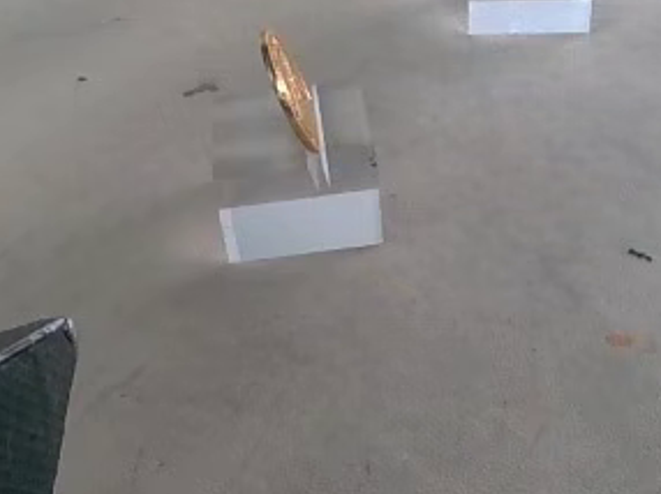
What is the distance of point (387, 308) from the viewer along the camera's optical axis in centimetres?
16.3

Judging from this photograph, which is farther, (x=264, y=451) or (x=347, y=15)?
(x=347, y=15)

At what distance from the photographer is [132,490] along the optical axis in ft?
0.453

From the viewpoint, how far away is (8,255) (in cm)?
18.1

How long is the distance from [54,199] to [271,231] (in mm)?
53

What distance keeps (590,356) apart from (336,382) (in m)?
0.042

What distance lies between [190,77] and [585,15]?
0.319ft

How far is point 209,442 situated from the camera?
14.4 cm

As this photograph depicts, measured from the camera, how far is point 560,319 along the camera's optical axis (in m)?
0.156

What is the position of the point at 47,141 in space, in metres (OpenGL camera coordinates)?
(-0.066, 0.024, -0.210)

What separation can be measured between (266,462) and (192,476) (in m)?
0.012

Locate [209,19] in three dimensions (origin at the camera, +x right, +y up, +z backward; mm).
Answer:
(-33, 61, -246)

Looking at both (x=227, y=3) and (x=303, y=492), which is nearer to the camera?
(x=303, y=492)

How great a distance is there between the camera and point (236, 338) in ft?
0.528

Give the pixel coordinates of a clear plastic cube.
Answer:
[296,195]

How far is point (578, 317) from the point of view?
15.6cm

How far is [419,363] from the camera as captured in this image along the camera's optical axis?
0.152 meters
